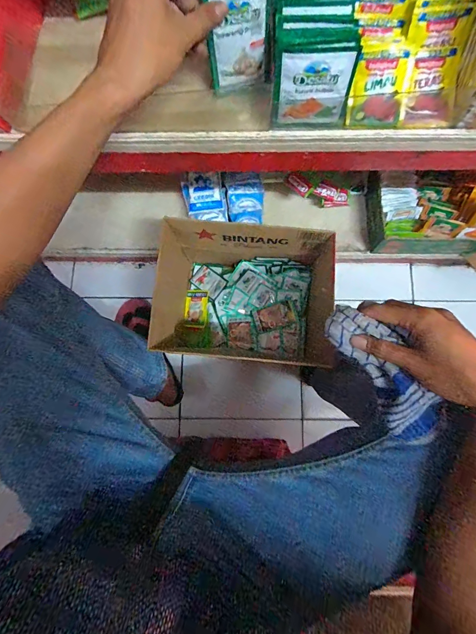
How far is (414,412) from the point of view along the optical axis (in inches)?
12.60

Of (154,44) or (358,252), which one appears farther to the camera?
(358,252)

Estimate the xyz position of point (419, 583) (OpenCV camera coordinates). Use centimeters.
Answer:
(17.7, 25.9, 32.5)

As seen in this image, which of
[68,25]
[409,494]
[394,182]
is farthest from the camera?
[394,182]

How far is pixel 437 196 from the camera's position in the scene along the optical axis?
702mm

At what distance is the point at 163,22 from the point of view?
0.840ft

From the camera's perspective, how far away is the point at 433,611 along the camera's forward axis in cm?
31.2

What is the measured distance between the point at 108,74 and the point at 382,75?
0.283 m

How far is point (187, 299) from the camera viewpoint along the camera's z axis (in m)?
0.833

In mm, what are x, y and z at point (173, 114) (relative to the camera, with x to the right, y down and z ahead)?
(-80, -252, 386)

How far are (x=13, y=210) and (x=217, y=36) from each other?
0.261 meters

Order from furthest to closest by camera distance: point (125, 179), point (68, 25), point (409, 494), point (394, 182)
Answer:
point (125, 179), point (394, 182), point (68, 25), point (409, 494)

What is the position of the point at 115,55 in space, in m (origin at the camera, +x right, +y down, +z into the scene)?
(-0.098, -0.211, 0.249)

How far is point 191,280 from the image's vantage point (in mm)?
837

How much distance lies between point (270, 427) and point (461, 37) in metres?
0.750

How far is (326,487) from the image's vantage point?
1.219 ft

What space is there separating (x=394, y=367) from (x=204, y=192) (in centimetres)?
55.6

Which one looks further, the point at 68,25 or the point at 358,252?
the point at 358,252

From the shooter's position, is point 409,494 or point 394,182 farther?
point 394,182

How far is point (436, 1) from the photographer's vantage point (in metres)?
0.308

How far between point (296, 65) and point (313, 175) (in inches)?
16.72

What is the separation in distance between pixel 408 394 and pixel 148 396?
49.3 cm

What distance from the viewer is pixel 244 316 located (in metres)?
0.786
